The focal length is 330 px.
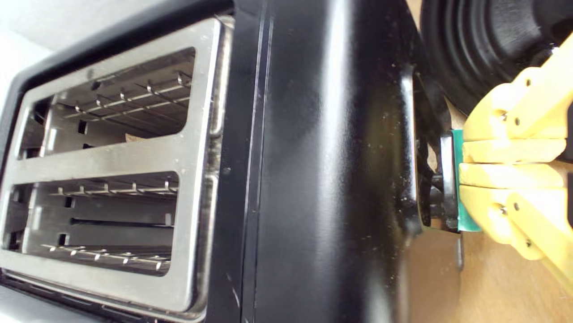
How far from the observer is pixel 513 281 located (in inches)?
12.07

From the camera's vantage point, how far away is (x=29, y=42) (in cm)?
49.5

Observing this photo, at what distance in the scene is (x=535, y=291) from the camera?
29.6cm

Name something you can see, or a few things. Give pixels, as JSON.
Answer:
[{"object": "small teal-green lever knob", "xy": [457, 180]}, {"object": "black shell", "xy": [327, 180]}]

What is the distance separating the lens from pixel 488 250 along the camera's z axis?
323mm

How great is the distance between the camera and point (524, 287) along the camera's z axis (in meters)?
0.30

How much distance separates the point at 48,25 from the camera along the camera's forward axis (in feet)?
1.58

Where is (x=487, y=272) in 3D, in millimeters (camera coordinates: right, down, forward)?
(201, 98, 319)

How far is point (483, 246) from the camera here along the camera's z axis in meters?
0.33

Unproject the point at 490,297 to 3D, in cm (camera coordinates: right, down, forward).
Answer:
(20.1, 11.9, 31.3)

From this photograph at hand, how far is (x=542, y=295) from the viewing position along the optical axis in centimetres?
29.2
